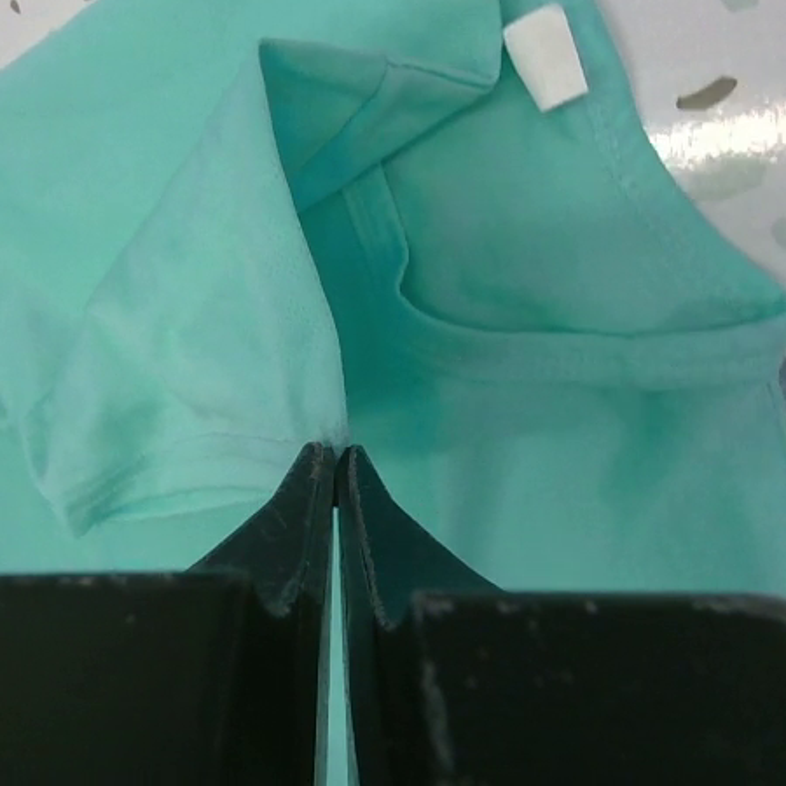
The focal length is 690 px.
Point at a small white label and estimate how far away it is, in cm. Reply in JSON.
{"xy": [540, 39], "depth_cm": 17.6}
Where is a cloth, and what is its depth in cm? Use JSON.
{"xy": [67, 330], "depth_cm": 24.9}
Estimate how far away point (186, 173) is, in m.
0.187
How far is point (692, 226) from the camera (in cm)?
18.3
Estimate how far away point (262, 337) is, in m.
0.180
